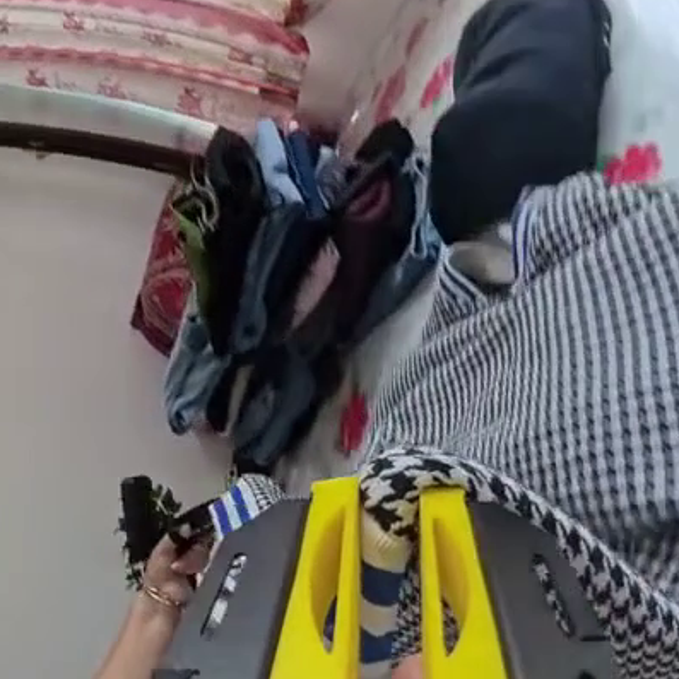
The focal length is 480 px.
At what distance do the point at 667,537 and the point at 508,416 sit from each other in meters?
0.181

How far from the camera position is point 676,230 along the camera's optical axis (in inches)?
13.11

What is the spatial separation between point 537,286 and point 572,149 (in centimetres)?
20.0

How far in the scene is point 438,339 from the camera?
60.5 centimetres

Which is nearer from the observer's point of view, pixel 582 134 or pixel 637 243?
pixel 637 243

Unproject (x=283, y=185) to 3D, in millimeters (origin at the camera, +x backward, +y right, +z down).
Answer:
(-830, -95, -268)

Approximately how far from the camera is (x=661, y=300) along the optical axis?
32.8 cm

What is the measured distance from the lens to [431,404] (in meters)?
0.574

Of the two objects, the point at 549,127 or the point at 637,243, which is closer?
the point at 637,243

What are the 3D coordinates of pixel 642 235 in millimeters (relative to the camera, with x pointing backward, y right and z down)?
(-358, 244, -102)

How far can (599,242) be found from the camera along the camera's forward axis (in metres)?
0.402

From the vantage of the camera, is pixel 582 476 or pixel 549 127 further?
pixel 549 127

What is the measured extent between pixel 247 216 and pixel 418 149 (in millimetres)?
401

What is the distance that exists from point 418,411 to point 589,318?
0.271 m

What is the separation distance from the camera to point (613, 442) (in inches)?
12.46

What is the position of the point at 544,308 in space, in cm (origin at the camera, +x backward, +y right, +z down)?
(-43.3, 19.0, -3.7)

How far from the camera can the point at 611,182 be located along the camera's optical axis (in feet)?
1.507

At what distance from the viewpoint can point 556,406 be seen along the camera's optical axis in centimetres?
37.2

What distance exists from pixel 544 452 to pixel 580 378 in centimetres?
6.7

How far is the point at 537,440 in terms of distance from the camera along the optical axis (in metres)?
0.373

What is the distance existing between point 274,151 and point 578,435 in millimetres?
723
